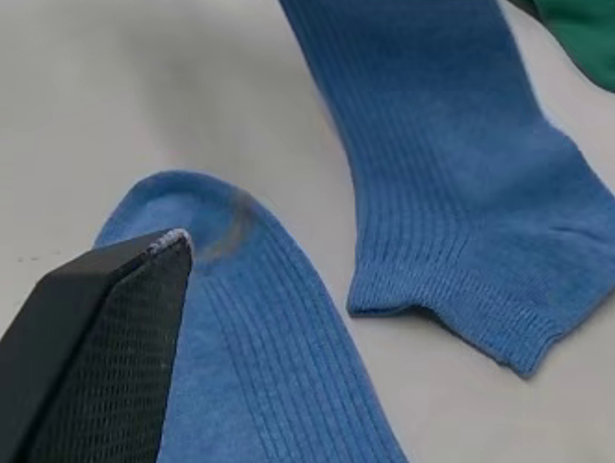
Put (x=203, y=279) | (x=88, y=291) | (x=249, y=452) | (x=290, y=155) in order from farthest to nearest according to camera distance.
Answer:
(x=290, y=155)
(x=203, y=279)
(x=249, y=452)
(x=88, y=291)

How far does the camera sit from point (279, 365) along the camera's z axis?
21.7 cm

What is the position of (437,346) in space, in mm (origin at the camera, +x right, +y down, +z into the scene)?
(40, 36, 225)

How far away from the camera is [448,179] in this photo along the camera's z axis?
10.09 inches

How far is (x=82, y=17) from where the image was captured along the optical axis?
35.9 centimetres

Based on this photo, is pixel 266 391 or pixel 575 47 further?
pixel 575 47

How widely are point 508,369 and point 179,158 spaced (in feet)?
0.485

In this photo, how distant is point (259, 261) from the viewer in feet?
0.798

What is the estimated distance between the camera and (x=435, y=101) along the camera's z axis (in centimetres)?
26.6

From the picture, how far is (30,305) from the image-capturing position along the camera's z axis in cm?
7.6

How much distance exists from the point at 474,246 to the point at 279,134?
9.5 centimetres

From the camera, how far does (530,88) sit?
0.860 feet

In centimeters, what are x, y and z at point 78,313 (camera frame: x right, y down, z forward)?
(-2.2, 0.8, 7.4)

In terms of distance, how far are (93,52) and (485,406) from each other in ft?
0.778

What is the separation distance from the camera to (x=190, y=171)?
0.878ft

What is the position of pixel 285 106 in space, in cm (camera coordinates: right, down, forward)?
(-0.9, -5.2, 30.3)

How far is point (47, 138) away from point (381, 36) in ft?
0.468

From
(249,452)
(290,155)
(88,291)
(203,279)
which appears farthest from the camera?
(290,155)

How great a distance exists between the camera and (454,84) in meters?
0.264

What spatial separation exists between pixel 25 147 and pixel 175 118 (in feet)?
0.198

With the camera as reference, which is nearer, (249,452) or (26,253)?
(249,452)

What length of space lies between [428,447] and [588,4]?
0.231 metres

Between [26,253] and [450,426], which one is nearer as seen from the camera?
[450,426]
